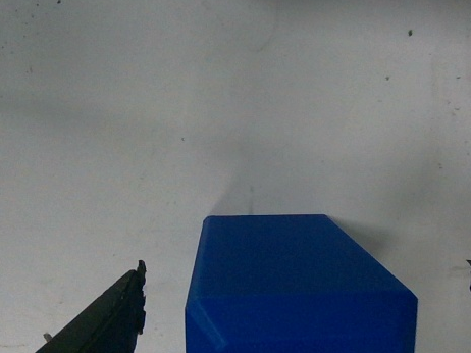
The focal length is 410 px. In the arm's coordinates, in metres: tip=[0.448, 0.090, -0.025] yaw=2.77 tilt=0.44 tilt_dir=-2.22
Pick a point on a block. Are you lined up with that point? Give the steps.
Block: at (296, 310)
Going straight down, the gripper lands at: (292, 272)
Gap right in the picture ≈ -0.004 m
Gap up in the picture ≈ 0.000 m
Picture right, in the arm's axes = (cos(yaw), sin(yaw)) = (cos(2.77), sin(2.77)) = (-0.932, 0.363)
Picture up, in the arm's axes = (-sin(yaw), cos(yaw)) = (-0.363, -0.932)
Move = gap right × picture right + gap up × picture up = -0.004 × (-0.932, 0.363) + 0.000 × (-0.363, -0.932) = (0.004, -0.001) m
Goal = tip + move = (0.448, 0.090) + (0.004, -0.001) = (0.452, 0.089) m
Length of the move = √(0.004² + (-0.001)²) = 0.004 m
Lined up (within 0.02 m)? 0.004 < 0.02, so yes
